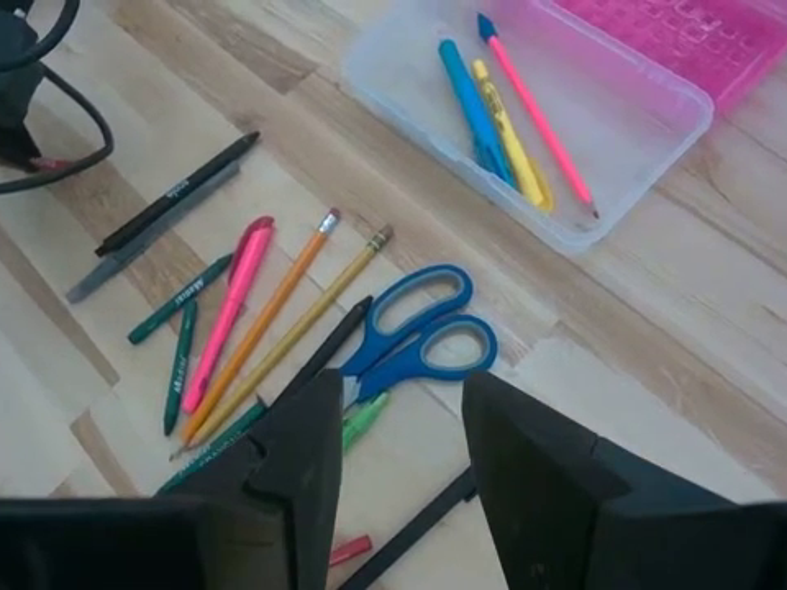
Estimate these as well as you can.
**A person facing toward the camera: which side of the blue scissors is the black pen at (x=176, y=195) on for them, left or right?**
Right

**Which side of the black pen at (x=176, y=195), right or left from the camera's view, can a gripper come in from sideways with no risk of bumping the blue scissors?**
Left

**If the green pen at (x=140, y=335) must leave the photo by the nearest side, which way does it travel, right or left?**
Left

